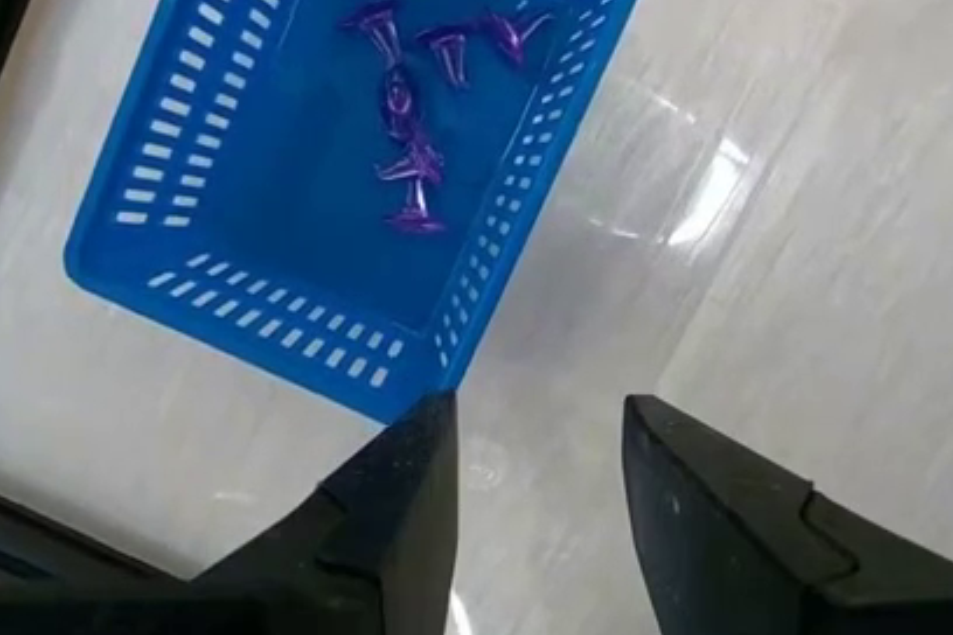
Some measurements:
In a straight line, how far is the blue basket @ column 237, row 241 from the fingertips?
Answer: approximately 174mm
